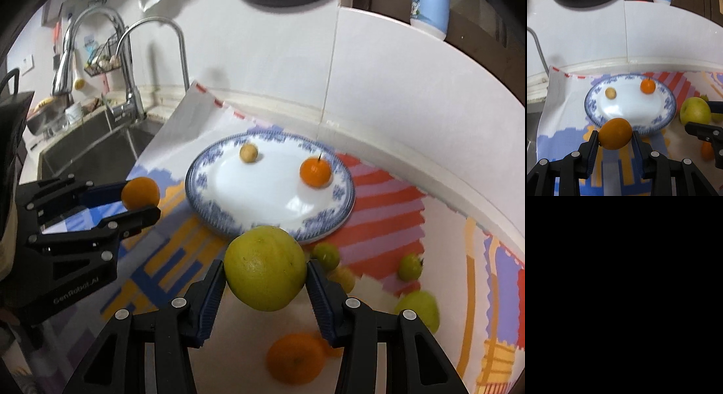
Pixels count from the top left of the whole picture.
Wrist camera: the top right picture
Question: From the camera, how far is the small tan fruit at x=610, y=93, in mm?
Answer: 260 mm

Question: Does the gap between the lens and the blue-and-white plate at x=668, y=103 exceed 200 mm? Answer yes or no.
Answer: yes

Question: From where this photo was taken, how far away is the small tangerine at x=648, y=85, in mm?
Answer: 270 mm

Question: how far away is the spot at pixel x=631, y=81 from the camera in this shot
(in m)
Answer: 0.326 m

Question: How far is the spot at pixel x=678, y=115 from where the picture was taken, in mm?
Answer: 230 mm

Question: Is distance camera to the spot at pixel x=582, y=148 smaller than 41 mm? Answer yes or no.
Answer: no

